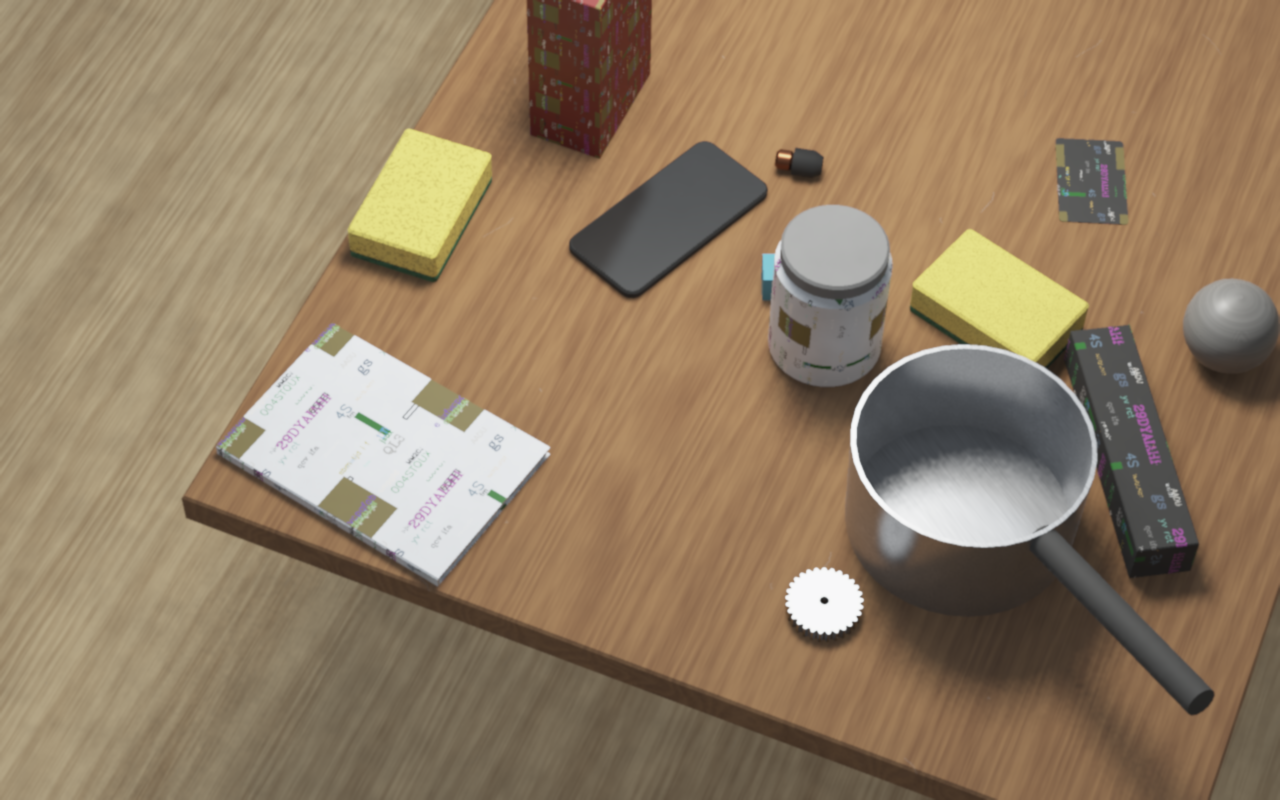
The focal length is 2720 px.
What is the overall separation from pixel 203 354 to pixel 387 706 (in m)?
0.481

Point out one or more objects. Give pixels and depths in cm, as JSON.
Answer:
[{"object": "gear", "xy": [823, 605], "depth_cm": 190.3}, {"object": "ball", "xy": [1231, 326], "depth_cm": 198.7}]

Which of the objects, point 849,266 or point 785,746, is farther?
point 785,746

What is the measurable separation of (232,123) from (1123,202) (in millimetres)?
1299

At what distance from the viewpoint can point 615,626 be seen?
1.904 m

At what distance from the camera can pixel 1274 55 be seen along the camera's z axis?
87.74 inches

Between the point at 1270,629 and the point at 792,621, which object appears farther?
the point at 1270,629

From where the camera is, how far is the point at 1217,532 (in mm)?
1956

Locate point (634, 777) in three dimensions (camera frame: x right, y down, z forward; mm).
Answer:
(-5, 364, 2628)

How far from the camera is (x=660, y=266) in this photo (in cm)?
208.1

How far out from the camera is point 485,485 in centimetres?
196.0

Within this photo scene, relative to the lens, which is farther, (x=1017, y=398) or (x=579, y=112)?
(x=579, y=112)

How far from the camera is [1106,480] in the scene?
1.962 metres

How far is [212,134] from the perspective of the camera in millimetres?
3099

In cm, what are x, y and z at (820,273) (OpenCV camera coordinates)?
(12.8, -9.0, 193.7)

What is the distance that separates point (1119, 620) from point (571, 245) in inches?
21.51

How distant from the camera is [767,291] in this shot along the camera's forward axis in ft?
6.775

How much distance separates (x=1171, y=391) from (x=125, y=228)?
4.573 ft
